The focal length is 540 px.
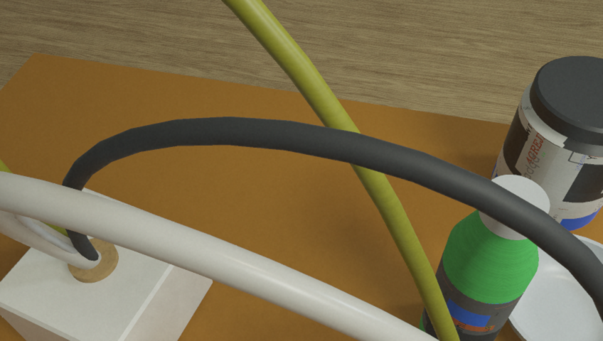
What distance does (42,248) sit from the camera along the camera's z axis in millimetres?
287

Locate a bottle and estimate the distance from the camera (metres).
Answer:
(486, 268), 0.275 metres

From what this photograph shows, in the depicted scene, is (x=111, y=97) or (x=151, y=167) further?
(x=111, y=97)

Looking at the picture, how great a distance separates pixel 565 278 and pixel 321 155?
0.320m

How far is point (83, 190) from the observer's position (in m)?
0.370

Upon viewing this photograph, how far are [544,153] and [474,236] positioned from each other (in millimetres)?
133

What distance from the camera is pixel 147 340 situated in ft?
1.085

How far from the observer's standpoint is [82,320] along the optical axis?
309 millimetres

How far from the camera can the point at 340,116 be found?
0.598ft

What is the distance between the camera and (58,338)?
313 mm

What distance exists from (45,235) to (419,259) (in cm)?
18.4

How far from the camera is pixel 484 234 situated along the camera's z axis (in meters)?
0.269

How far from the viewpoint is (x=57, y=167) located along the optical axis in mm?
480

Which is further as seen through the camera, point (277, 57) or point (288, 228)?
point (288, 228)

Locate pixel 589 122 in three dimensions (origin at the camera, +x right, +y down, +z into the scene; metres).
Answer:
(0.184, -0.031, 0.346)

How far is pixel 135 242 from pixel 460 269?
17.9 centimetres

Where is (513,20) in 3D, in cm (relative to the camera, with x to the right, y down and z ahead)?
(64.7, -45.6, 164.9)

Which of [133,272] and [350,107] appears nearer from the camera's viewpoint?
[133,272]
